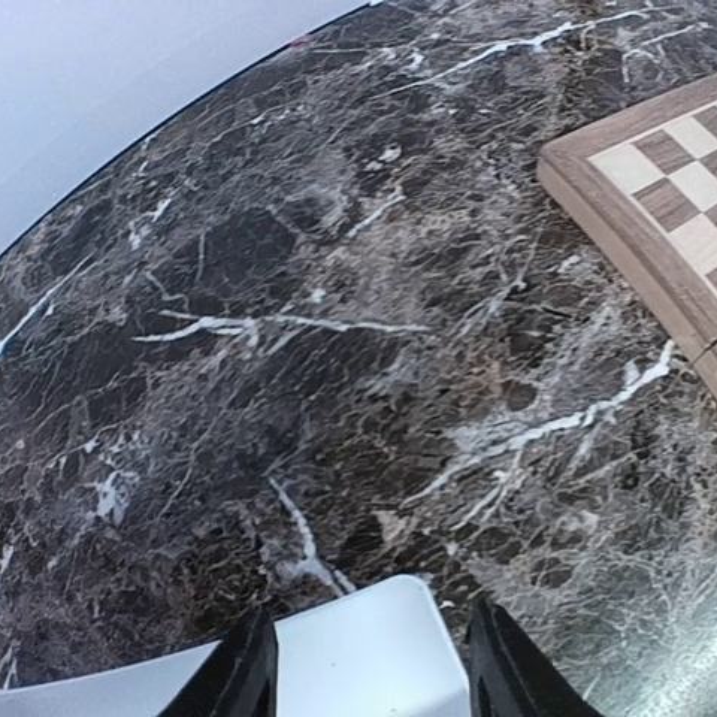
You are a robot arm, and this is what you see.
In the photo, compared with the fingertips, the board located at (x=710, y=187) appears higher.
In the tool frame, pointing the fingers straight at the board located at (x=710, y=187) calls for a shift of 19.5 centimeters right and 8.2 centimeters up.
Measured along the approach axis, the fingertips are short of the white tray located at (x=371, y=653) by 6.8 centimeters.
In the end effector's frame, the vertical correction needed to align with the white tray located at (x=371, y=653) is 11.1 centimeters down.
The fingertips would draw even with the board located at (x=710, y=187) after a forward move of 19.1 centimeters.
